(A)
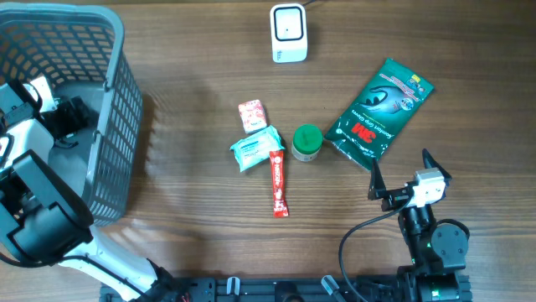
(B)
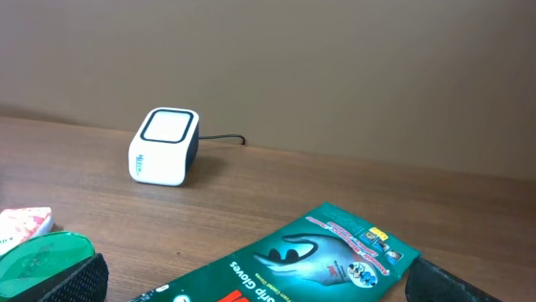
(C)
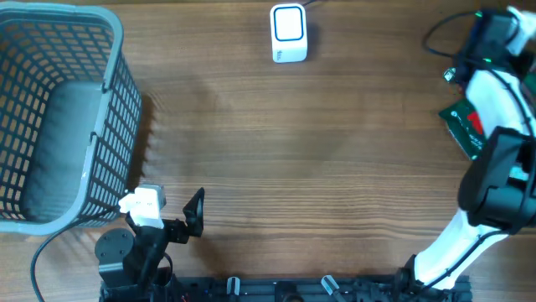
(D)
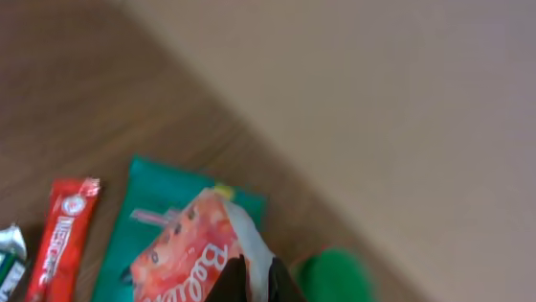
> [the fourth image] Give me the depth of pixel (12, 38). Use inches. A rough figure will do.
Pixel (12, 38) sits about 11 inches away.
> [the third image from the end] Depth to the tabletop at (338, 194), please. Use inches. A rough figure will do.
It's 20 inches away.
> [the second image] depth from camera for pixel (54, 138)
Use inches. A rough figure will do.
Approximately 24 inches.
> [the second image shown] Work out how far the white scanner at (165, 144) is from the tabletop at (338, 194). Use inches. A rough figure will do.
Around 11 inches, point to point.
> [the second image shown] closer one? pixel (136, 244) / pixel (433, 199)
Pixel (136, 244) is closer.
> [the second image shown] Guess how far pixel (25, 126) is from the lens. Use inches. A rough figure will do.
Approximately 25 inches.
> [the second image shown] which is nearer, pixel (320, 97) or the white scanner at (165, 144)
Should be the white scanner at (165, 144).
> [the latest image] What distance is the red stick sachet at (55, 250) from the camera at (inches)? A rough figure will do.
About 8 inches.
